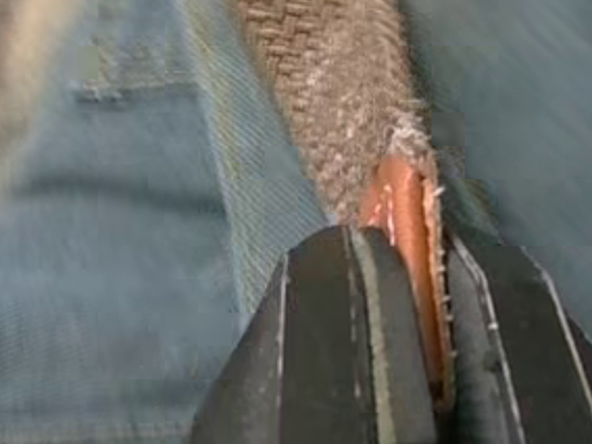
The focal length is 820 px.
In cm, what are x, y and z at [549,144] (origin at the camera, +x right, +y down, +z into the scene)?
(3.6, -1.1, 11.4)

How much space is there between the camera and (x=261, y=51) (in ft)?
0.416

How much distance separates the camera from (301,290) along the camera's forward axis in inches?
2.83

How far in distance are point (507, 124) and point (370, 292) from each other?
5.4cm

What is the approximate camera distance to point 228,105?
13.2 cm

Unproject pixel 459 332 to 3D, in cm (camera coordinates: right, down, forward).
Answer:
(1.5, 1.0, 7.4)

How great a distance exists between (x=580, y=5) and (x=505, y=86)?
18 mm

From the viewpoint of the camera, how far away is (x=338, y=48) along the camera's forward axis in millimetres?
116

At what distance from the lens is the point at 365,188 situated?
9.8cm

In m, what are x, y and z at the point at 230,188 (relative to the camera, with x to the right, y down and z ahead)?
(-0.010, -0.005, 0.130)

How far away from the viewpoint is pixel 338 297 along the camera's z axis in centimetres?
7.1

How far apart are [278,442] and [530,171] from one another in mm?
69

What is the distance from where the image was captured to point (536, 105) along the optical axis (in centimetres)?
11.7

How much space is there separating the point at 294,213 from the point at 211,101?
0.092 feet

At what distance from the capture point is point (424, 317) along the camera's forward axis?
0.254 feet

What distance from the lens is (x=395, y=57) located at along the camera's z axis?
4.26 inches

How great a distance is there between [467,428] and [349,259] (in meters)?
0.019
